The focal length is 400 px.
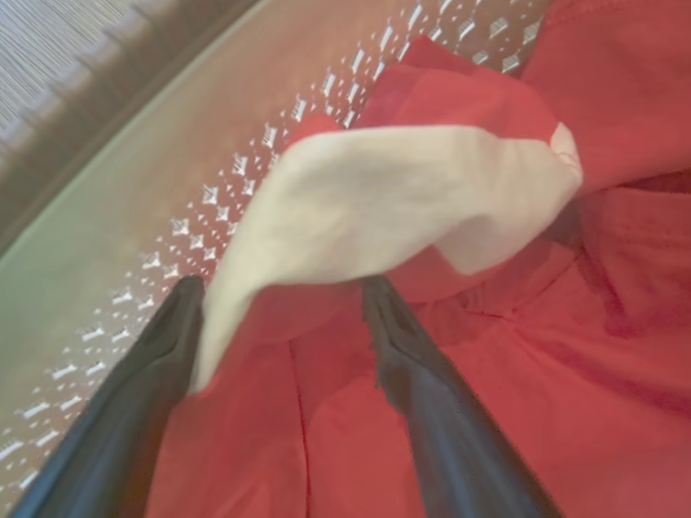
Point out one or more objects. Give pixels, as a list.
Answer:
- perforated basket wall [46, 282]
- clothing [632, 323]

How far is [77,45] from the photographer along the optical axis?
0.236 m

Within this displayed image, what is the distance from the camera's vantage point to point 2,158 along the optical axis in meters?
0.218

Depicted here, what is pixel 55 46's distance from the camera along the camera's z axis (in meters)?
0.234

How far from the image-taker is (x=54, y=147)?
221 millimetres

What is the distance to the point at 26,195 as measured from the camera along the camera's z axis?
21.6 cm

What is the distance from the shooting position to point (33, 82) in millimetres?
228
